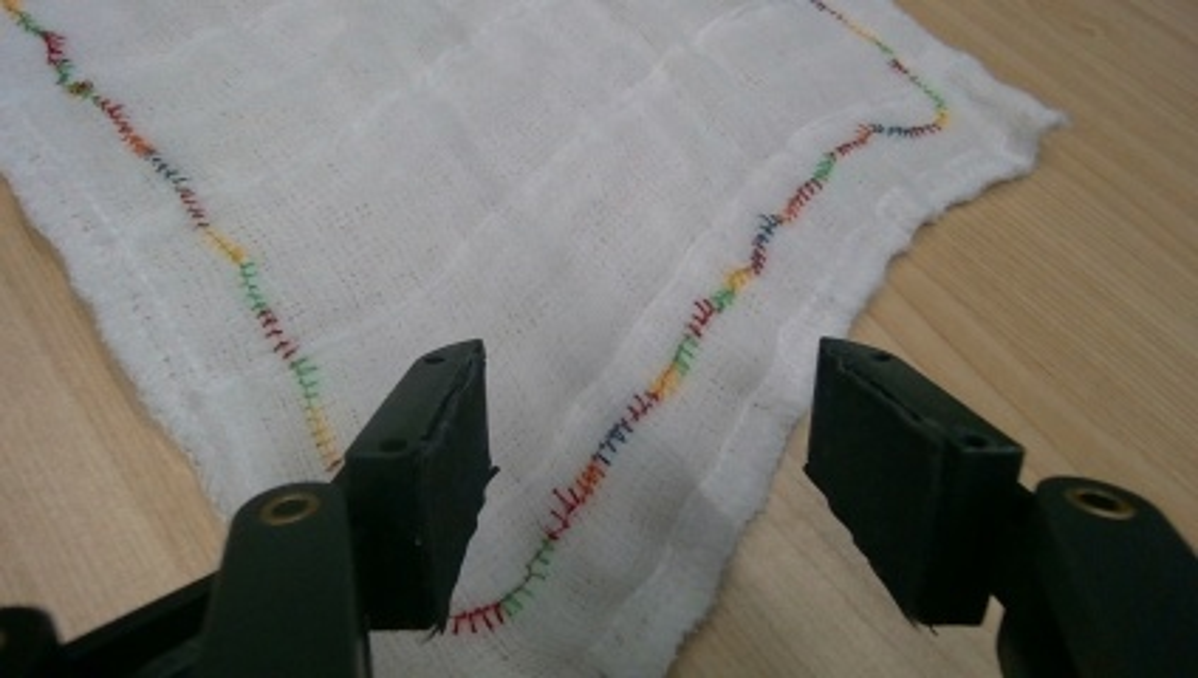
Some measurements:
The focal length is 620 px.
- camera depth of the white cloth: 16.4 centimeters.
